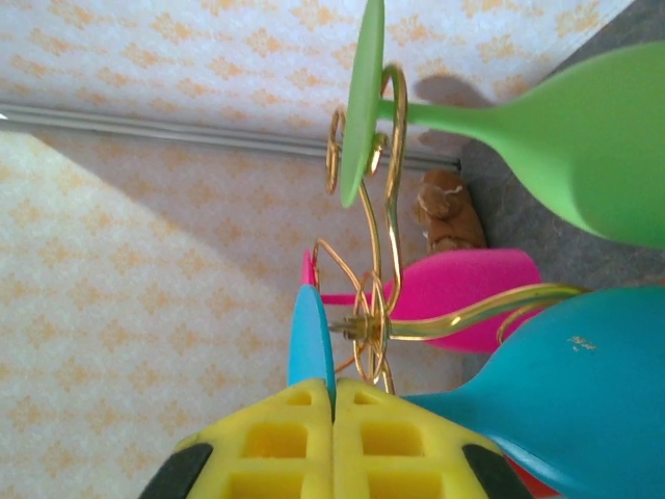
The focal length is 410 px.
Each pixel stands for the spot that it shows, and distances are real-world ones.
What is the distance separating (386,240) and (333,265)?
4.96 inches

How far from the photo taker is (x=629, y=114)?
5.43 inches

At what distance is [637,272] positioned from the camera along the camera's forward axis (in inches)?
16.30

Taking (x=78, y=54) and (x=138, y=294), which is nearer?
(x=78, y=54)

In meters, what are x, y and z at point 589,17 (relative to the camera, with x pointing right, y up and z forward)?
(0.299, 0.271, 0.476)

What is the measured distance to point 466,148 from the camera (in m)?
0.826

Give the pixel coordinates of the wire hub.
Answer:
(369, 323)

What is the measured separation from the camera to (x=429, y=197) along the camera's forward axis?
0.676 m

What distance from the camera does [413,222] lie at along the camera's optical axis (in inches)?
34.76

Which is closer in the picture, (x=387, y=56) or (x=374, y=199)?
(x=387, y=56)

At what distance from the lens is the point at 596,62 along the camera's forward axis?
156mm

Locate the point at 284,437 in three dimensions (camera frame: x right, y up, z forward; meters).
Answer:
(-0.009, -0.034, 0.071)

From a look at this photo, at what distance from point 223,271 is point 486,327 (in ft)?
1.974

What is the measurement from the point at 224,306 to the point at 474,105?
1.909 ft

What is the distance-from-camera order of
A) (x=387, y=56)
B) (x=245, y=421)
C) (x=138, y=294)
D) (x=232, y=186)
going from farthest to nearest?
(x=232, y=186), (x=138, y=294), (x=387, y=56), (x=245, y=421)

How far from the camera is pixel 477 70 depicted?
1.940ft

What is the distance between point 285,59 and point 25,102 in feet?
1.775

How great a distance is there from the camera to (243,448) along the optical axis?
65mm
